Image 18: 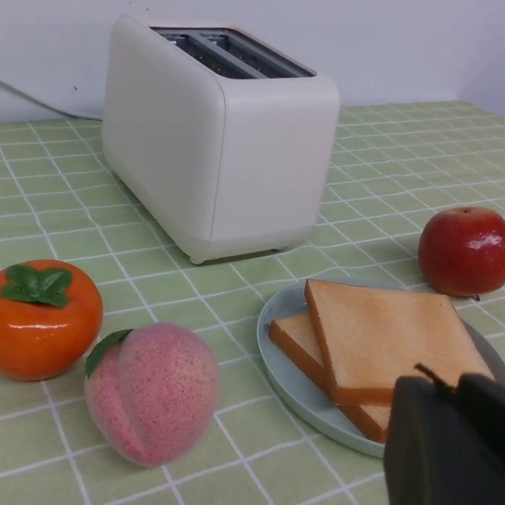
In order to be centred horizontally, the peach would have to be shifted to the right.
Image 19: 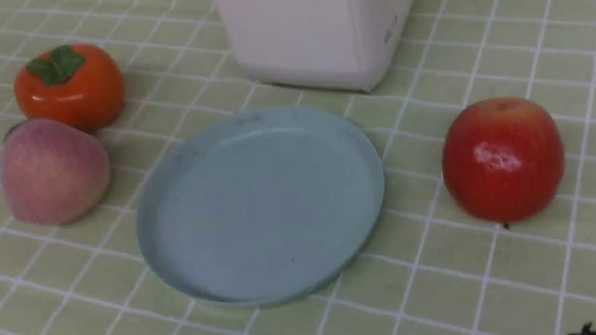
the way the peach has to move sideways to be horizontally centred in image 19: right.
